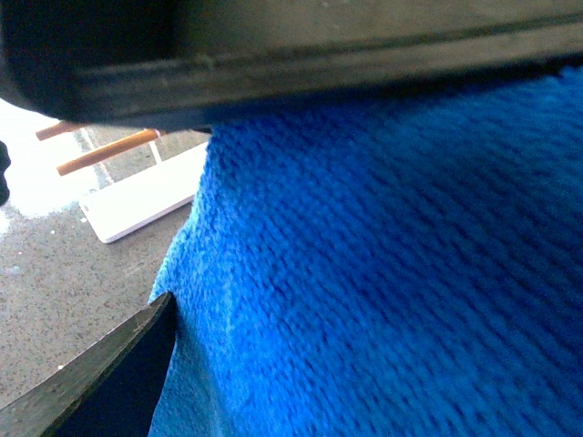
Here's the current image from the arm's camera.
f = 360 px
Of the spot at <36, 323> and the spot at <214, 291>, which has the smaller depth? the spot at <214, 291>
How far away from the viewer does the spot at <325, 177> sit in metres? 0.063m
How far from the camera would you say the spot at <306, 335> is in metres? 0.064m
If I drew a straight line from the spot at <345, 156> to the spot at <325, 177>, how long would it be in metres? 0.005m
